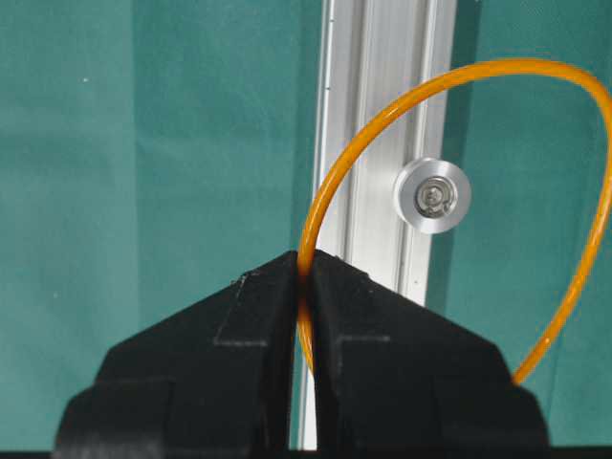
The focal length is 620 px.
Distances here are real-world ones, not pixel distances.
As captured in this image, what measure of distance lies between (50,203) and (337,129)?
0.158 m

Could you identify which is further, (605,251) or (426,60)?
(605,251)

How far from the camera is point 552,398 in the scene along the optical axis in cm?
39.3

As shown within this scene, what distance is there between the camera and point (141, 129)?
0.327 metres

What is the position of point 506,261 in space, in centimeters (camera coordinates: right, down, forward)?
(12.0, 1.3, 36.6)

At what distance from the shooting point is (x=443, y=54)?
306mm

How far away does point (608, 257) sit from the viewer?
369 millimetres

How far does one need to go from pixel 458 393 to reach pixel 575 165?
0.317 meters

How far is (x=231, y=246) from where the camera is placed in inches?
13.70

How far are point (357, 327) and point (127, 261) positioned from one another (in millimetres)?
275

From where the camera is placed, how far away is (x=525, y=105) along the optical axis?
34.2 centimetres

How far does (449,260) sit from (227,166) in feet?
0.457

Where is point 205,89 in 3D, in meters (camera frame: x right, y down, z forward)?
(-0.051, -0.079, 0.325)

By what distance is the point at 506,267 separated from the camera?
0.367 metres

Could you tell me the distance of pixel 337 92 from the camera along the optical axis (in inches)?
12.01

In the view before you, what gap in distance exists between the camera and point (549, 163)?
1.154ft

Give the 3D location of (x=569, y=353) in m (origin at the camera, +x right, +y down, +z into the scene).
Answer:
(0.166, 0.071, 0.385)

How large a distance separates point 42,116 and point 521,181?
0.863 ft

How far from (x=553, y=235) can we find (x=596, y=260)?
0.033 meters

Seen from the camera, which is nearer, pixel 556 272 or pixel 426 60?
pixel 426 60
